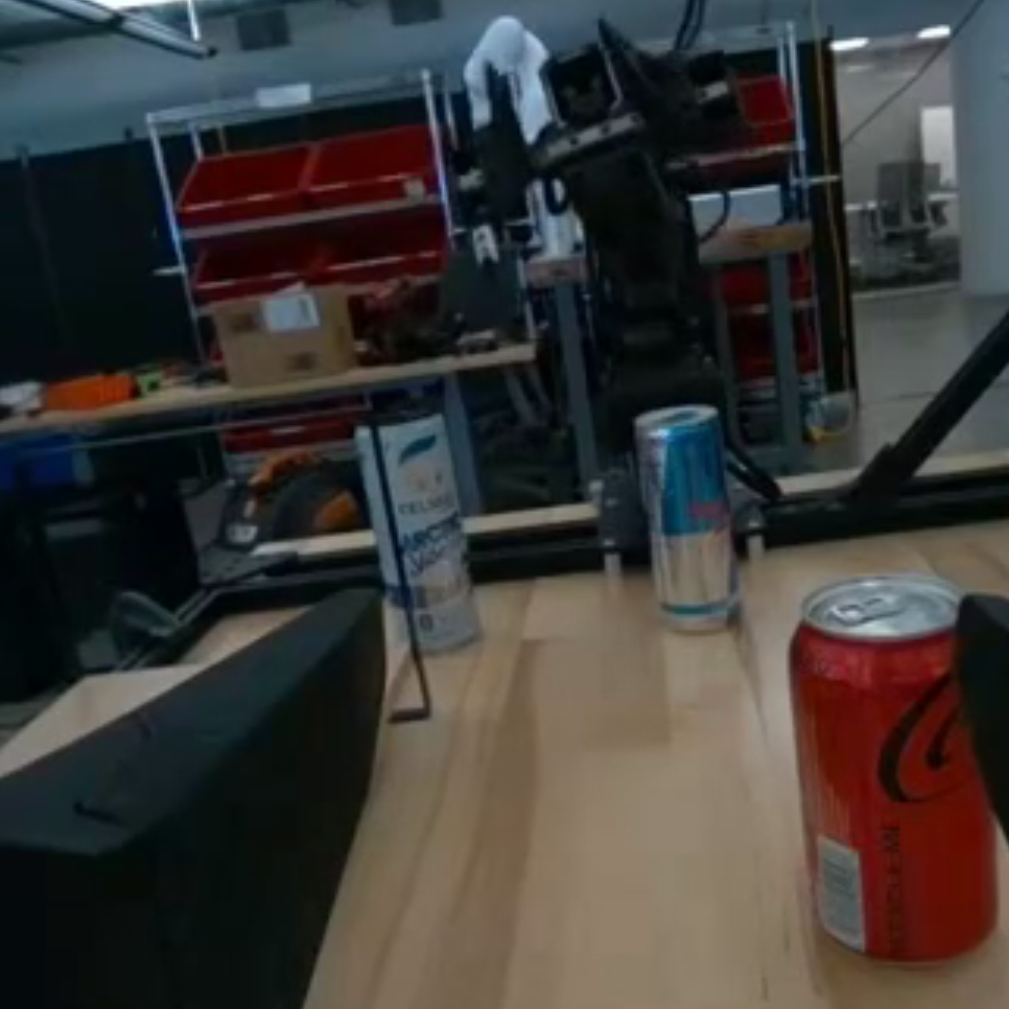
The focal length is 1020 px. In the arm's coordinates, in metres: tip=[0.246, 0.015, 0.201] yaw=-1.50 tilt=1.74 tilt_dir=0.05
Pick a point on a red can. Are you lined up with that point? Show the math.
Red can: at (894, 797)
Where the gripper would land if it went straight down: below the picture
Error right in the picture ≈ 0.065 m
Error up in the picture ≈ 0.191 m
Picture right, in the arm's axes = (cos(yaw), sin(yaw)) = (cos(-1.50), sin(-1.50)) = (0.071, -0.997)
Picture up, in the arm's axes = (-sin(yaw), cos(yaw)) = (0.997, 0.071)
Move = error right * picture right + error up * picture up = 0.065 * (0.071, -0.997) + 0.191 * (0.997, 0.071) = (0.195, -0.051) m
Target = tip + move = (0.246, 0.015) + (0.195, -0.051) = (0.441, -0.036) m
Distance to move = sqrt(0.195^2 + (-0.051)^2) = 0.202 m
Lined up (within 0.02 m)? 0.202 >= 0.02, so no
